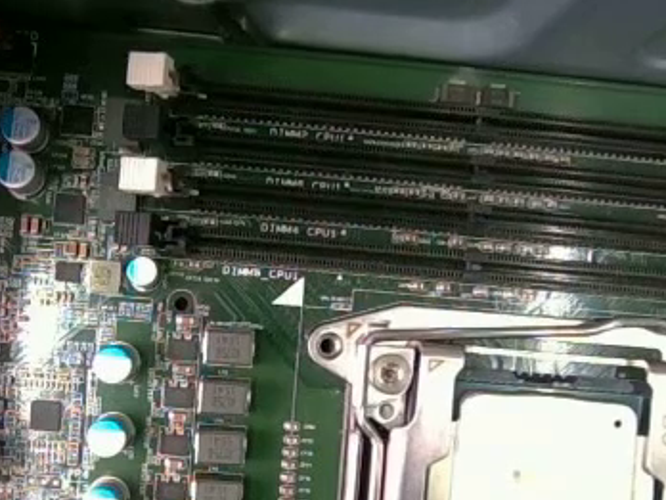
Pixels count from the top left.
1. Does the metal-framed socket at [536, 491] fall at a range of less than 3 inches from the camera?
No.
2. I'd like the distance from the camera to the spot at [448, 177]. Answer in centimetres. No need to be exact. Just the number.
17
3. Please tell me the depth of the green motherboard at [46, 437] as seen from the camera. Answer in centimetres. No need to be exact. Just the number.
16
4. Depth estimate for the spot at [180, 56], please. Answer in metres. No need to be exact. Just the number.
0.17
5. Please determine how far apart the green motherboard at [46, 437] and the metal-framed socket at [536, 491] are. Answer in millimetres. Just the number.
105
